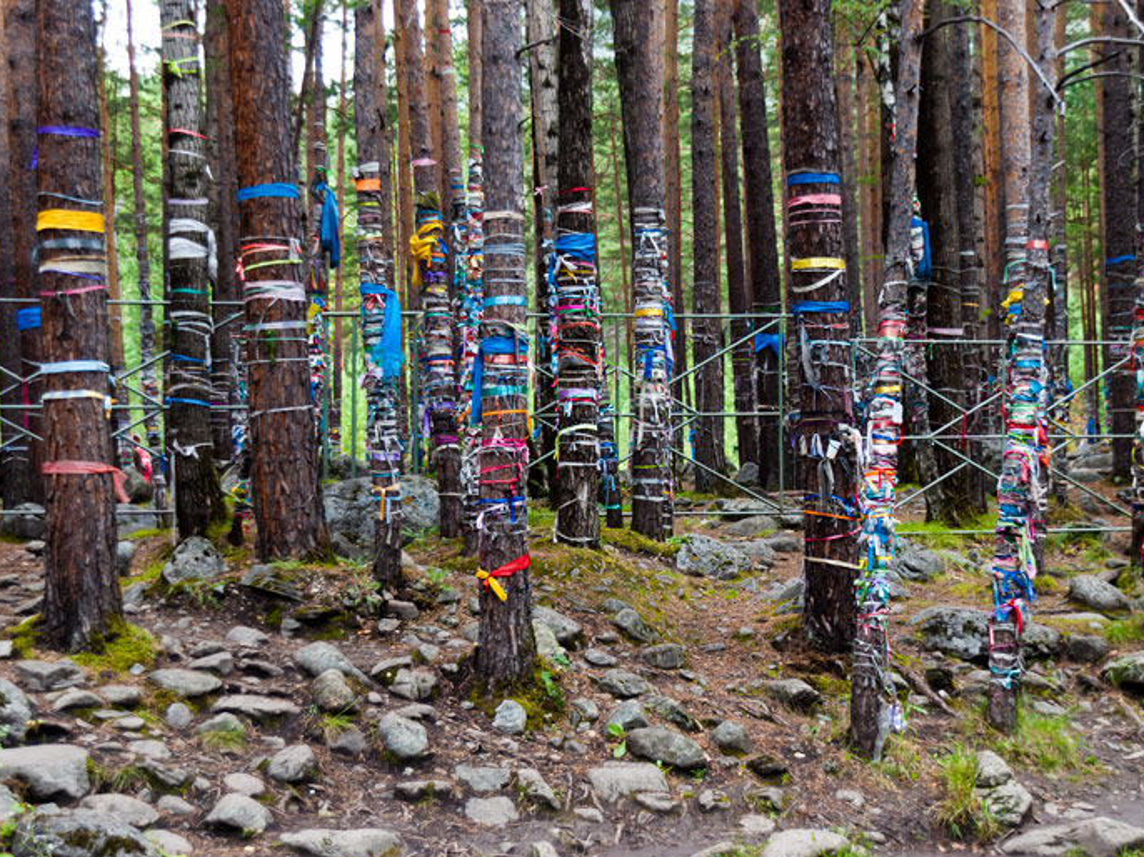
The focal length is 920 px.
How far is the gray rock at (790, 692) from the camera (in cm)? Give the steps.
Edges: (769, 681), (817, 705)
True span ≈ 34.7 cm
Span in the image = √((817 − 769)² + (705 − 681)²) = 54 px
Distance from the camera = focal length × true span ÷ span in the image = 920 × 34.7 ÷ 54 = 591.2 cm
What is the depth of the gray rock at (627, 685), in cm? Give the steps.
Edges: (599, 677), (649, 692)
True span ≈ 33.1 cm
Span in the image = √((649 − 599)² + (692 − 677)²) = 52 px
Distance from the camera = focal length × true span ÷ span in the image = 920 × 33.1 ÷ 52 = 585.6 cm
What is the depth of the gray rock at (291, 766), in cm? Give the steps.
Edges: (265, 766), (317, 766)
True span ≈ 25.6 cm
Span in the image = 317 − 265 = 52 px
Distance from the camera = focal length × true span ÷ span in the image = 920 × 25.6 ÷ 52 = 452.9 cm
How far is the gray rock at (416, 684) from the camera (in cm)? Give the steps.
Edges: (391, 682), (437, 688)
True span ≈ 27.4 cm
Span in the image = √((437 − 391)² + (688 − 682)²) = 46 px
Distance from the camera = focal length × true span ÷ span in the image = 920 × 27.4 ÷ 46 = 548.0 cm
